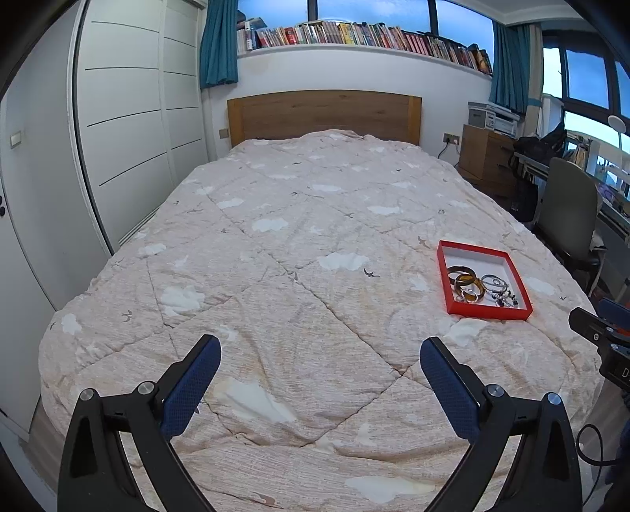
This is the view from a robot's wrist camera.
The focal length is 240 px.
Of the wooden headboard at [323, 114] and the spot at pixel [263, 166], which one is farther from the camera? The wooden headboard at [323, 114].
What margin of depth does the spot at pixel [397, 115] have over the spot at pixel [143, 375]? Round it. About 130 centimeters.
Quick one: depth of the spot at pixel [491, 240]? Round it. About 61 centimeters.
